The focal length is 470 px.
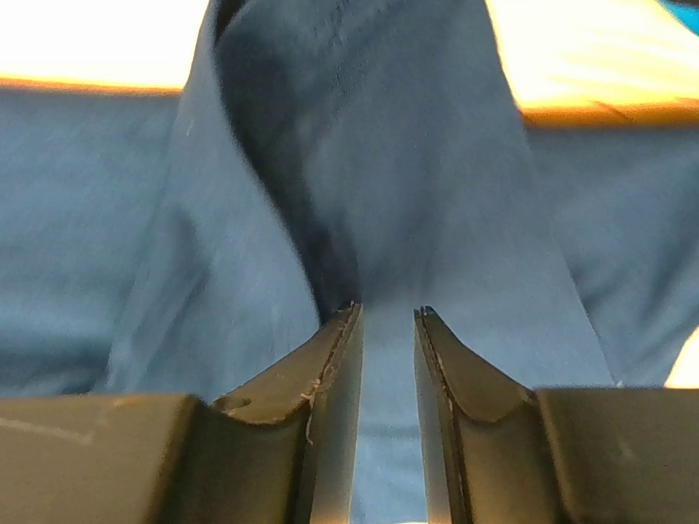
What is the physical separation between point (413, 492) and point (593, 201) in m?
0.157

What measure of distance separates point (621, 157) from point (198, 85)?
11.5cm

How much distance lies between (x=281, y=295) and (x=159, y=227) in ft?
0.133

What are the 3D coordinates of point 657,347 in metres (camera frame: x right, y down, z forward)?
(0.114, 0.032, 0.164)

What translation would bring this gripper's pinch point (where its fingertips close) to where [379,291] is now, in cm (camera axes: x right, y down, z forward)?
(-0.2, -0.7, 0.0)

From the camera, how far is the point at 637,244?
146 millimetres

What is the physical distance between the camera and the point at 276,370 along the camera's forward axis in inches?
3.71

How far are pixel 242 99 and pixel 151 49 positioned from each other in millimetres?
23

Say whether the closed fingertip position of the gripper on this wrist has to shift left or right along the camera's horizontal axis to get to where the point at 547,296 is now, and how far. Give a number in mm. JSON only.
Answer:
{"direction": "right", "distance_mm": 56}

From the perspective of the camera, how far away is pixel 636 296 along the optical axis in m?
0.155

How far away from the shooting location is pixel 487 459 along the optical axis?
0.047 metres

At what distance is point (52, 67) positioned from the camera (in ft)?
0.388

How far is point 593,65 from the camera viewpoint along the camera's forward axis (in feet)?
0.382

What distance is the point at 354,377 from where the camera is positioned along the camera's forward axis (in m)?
0.124

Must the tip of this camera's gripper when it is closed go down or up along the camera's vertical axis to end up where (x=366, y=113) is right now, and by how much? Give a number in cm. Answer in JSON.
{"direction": "up", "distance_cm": 5.5}

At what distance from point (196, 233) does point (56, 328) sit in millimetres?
62

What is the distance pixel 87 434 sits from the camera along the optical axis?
1.34 inches

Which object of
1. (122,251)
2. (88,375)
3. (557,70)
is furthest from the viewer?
(88,375)

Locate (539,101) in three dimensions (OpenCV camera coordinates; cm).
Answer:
(5.1, -4.3, 12.2)

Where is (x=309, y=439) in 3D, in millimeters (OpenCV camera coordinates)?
(-5, 24, 63)

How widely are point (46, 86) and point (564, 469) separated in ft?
0.457

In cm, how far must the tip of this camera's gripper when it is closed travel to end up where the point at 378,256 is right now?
2.0

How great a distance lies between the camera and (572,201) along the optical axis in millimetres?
137

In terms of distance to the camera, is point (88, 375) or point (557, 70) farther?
point (88, 375)

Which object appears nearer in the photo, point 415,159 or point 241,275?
point 415,159

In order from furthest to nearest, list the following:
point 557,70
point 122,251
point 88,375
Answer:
1. point 88,375
2. point 122,251
3. point 557,70

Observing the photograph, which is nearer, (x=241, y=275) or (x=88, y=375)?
(x=241, y=275)
